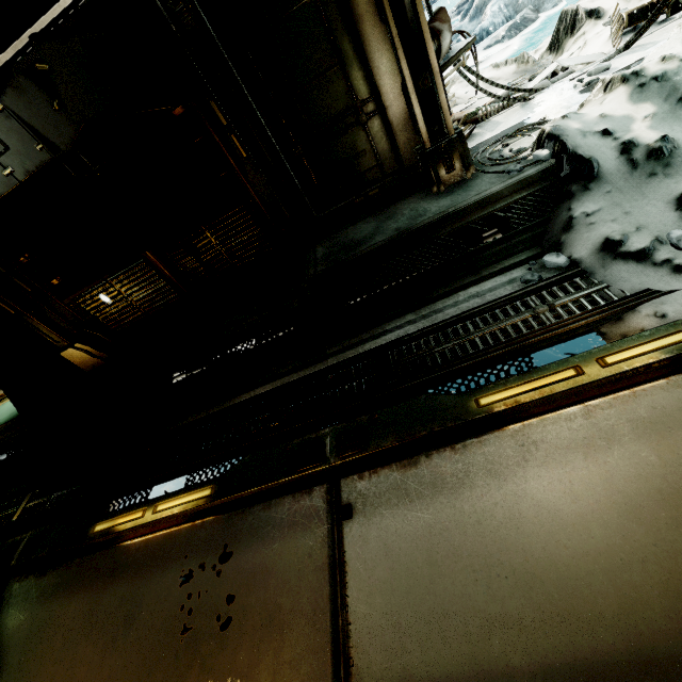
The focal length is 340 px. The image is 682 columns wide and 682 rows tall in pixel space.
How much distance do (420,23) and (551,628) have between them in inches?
165

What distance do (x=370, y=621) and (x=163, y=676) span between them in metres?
1.38

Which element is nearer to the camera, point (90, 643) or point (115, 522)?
point (90, 643)

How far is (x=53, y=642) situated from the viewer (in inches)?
102

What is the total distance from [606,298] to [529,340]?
2.00ft

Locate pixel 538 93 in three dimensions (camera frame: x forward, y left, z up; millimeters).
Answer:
(4133, -2396, 3003)

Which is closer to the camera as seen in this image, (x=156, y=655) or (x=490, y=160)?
(x=156, y=655)

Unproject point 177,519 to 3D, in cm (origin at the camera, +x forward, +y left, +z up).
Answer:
(285, 137, -149)

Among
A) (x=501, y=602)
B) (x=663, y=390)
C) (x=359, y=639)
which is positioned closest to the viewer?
(x=501, y=602)

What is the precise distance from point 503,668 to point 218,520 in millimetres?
2030

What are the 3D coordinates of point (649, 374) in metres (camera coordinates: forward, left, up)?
(1.95, -1.76, -0.19)

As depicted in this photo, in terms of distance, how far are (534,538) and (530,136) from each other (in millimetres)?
3706

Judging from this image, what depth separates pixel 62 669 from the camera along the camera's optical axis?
2410 mm

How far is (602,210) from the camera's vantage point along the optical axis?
2.66 meters

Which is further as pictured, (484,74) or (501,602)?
(484,74)

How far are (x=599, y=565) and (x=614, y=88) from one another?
146 inches

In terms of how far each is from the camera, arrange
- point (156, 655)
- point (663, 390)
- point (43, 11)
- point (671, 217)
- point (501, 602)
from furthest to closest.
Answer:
point (43, 11), point (671, 217), point (156, 655), point (663, 390), point (501, 602)

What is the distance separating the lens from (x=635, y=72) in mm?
2865

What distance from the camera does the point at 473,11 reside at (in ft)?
42.3

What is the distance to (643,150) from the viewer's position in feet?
8.52

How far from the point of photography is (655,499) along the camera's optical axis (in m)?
1.59

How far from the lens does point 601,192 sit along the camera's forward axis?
2717 millimetres

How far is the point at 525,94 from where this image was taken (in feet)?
13.8
